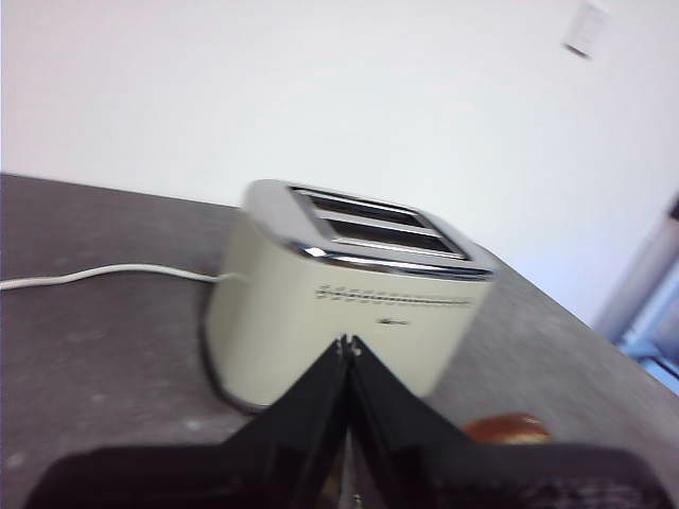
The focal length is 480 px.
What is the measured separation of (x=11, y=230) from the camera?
0.557 m

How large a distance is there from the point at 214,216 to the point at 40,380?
0.423 metres

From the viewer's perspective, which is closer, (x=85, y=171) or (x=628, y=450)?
(x=628, y=450)

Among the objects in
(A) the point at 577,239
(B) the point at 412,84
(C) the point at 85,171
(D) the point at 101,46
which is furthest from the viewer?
(A) the point at 577,239

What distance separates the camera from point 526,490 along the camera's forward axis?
5.2 cm

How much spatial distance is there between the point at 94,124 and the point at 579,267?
50.59 inches

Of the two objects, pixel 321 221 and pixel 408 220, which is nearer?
pixel 321 221

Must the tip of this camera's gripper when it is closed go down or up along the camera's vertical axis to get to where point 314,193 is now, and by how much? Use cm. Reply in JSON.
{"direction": "up", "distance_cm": 8.9}

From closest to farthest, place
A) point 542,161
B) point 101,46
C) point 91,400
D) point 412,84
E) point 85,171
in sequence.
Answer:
point 91,400 < point 101,46 < point 85,171 < point 412,84 < point 542,161

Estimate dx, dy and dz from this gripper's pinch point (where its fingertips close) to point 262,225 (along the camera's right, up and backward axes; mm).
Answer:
(-68, 51, -251)

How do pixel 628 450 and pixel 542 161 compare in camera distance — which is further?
pixel 542 161

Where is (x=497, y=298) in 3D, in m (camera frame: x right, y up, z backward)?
(0.278, -0.081, -0.897)

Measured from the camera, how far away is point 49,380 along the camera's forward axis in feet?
1.304

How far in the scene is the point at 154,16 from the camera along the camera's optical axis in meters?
0.665

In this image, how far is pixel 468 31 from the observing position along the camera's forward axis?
0.880m

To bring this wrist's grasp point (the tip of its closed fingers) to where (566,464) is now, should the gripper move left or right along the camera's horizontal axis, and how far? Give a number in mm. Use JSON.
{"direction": "right", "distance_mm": 24}

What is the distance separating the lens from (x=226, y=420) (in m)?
0.425

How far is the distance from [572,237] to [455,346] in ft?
3.220

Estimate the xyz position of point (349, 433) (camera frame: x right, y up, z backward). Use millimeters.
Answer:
(1, -44, -119)

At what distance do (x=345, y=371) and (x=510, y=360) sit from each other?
65.9 centimetres

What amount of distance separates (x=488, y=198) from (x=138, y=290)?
0.819 metres

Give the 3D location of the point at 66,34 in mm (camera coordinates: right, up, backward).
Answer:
(-368, 290, -633)

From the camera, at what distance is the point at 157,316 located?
0.515 m

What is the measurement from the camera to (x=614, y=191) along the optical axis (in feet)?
4.288

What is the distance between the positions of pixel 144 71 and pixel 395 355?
0.547 m

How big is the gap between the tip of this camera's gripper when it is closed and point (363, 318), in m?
0.276

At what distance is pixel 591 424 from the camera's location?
24.89 inches
